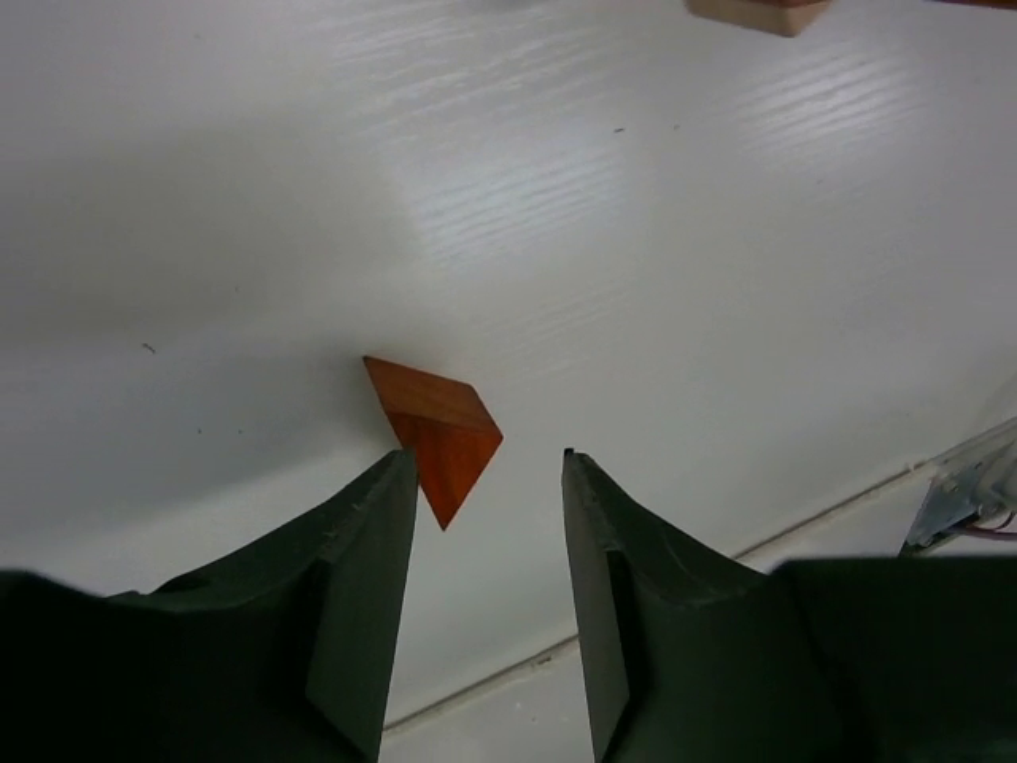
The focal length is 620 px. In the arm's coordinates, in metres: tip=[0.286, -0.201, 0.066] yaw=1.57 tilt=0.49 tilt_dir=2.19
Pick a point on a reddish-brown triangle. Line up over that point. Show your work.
Reddish-brown triangle: at (439, 417)
Going straight down, the gripper lands at: (415, 345)
Error right in the picture ≈ -0.001 m
Error up in the picture ≈ -0.011 m
Picture right, in the arm's axes = (cos(yaw), sin(yaw)) = (cos(1.57), sin(1.57)) = (0.001, 1.000)
Picture up, in the arm's axes = (-sin(yaw), cos(yaw)) = (-1.000, 0.001)
Move = error right × picture right + error up × picture up = -0.001 × (0.001, 1.000) + (-0.011) × (-1.000, 0.001) = (0.011, -0.001) m
Goal = tip + move = (0.286, -0.201) + (0.011, -0.001) = (0.297, -0.202) m
Distance to move = √(0.011² + (-0.001)²) = 0.011 m
Lined up before the move (within 0.02 m)? 0.011 < 0.02, so yes
